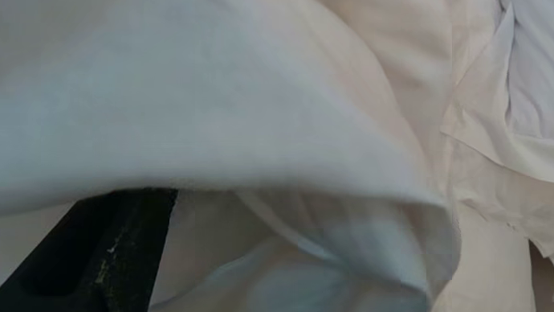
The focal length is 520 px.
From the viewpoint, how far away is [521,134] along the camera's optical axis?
0.507 m

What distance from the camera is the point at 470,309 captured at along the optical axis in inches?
21.40

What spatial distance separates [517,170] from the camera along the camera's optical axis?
0.507m

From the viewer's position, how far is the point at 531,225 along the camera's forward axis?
643mm

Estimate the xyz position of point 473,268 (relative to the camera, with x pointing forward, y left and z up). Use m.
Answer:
(0.543, -0.215, -0.123)

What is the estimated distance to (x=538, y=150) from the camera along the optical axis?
19.89 inches

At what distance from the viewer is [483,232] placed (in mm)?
560

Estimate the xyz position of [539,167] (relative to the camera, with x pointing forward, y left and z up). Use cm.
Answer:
(50.3, -27.1, -1.2)

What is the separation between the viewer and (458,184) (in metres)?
0.512

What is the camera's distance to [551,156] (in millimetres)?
505

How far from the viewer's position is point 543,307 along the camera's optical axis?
0.785 m
